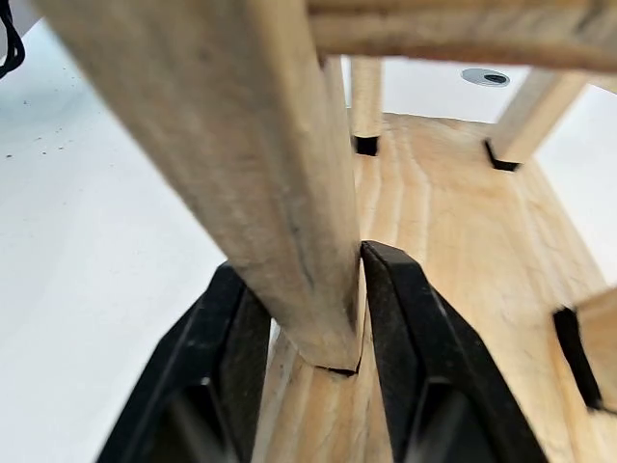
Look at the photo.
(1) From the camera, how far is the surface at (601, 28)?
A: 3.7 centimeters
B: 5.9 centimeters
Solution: A
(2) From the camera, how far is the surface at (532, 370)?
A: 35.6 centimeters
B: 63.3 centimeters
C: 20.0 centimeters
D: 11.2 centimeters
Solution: D
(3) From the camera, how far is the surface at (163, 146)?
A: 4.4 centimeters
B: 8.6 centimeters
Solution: A
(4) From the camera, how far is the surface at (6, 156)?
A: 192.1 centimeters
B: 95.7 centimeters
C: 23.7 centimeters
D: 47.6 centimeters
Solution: C
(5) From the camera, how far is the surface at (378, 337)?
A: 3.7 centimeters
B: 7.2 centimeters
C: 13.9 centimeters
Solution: B
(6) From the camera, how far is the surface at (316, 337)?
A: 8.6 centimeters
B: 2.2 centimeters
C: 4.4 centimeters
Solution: A
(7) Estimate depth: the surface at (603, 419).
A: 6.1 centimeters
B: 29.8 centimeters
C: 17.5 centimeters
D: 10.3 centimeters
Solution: D
